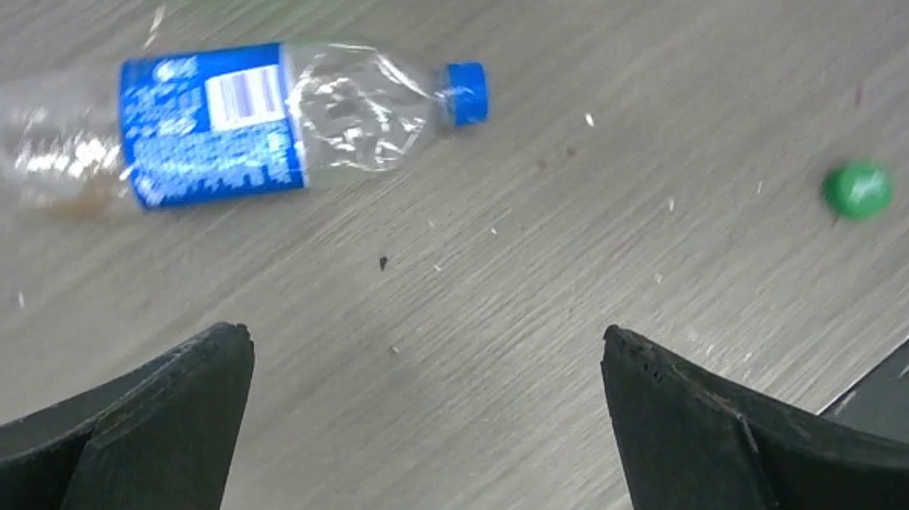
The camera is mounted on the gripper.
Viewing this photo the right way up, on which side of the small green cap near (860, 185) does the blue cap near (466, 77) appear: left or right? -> Left
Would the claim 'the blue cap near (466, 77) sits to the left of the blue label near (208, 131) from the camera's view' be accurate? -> No
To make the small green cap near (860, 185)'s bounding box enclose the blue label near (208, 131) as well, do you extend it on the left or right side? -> Left
